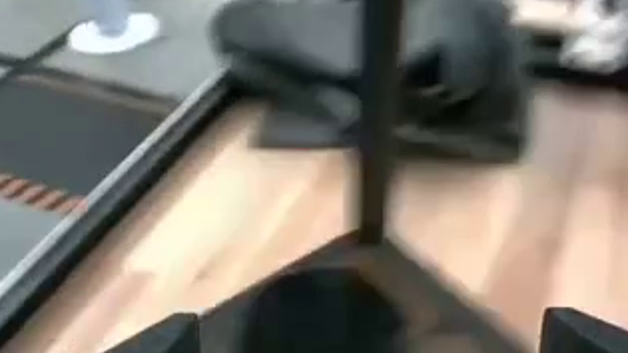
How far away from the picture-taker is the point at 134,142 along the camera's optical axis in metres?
1.932

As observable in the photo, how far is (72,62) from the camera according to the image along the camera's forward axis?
2.312 m

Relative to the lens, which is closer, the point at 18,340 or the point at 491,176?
the point at 18,340

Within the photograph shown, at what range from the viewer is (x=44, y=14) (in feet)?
8.513

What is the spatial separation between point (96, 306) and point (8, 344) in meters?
0.060

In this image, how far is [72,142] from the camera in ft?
6.373

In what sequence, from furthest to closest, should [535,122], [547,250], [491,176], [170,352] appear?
[535,122]
[491,176]
[547,250]
[170,352]

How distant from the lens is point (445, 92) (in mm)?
557

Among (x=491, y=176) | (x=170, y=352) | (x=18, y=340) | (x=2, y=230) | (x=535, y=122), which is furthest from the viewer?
(x=2, y=230)

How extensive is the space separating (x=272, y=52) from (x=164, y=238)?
204 millimetres

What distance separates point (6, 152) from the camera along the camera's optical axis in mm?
1918

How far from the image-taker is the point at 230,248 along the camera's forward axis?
1.578 ft

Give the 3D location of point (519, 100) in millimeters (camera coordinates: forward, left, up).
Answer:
(578, -182, 66)

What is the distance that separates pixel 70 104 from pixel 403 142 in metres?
1.756

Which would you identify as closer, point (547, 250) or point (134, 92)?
point (547, 250)

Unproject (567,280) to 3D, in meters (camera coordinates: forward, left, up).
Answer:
(0.454, -0.180, -0.074)

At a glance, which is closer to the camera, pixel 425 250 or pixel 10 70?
pixel 425 250

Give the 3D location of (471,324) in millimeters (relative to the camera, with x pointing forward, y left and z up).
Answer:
(422, -104, -98)

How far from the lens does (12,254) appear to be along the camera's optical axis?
1.593 metres

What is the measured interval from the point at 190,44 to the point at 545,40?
1849 millimetres

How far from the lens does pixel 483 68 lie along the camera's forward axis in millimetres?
540

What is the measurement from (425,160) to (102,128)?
161.9cm

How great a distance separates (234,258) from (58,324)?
128mm
